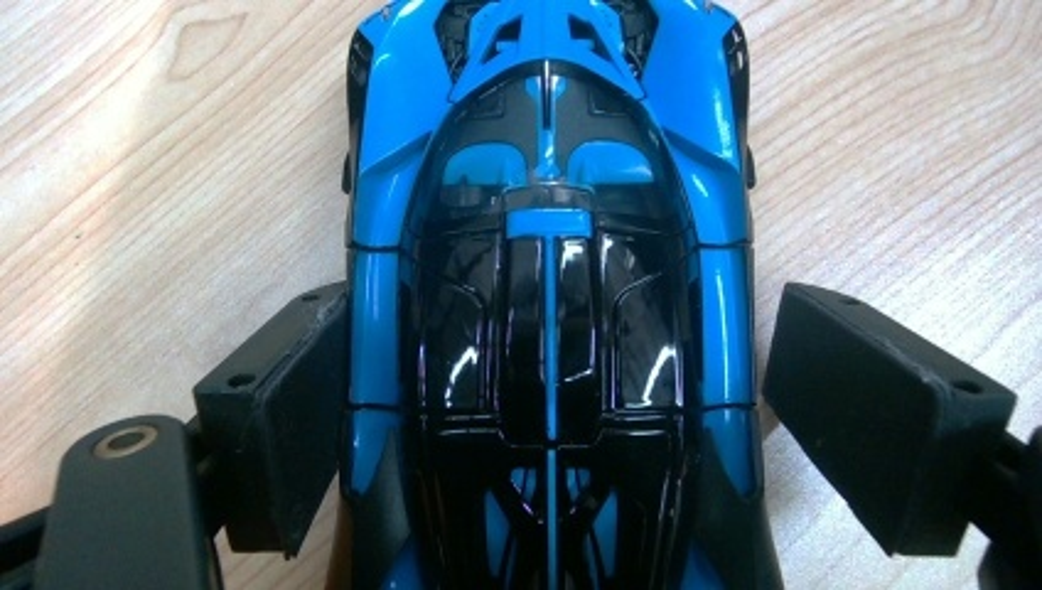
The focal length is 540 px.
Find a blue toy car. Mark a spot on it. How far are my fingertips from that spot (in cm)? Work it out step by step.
Where the fingertips would meet: pixel (566, 330), depth ≈ 11.4 cm
Blue toy car: pixel (551, 465), depth ≈ 6.7 cm
Forward = object depth - fingertip depth = 6.7 - 11.4 = -4.7 cm
Right of the fingertips ≈ -0.6 cm
Down from the fingertips ≈ 1.4 cm
Distance = √(forward² + right² + down²) = √((-4.7)² + (-0.6)² + 1.4²) = 4.9 cm
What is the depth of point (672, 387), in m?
0.071
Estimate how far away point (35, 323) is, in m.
0.109
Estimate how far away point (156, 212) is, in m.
0.112
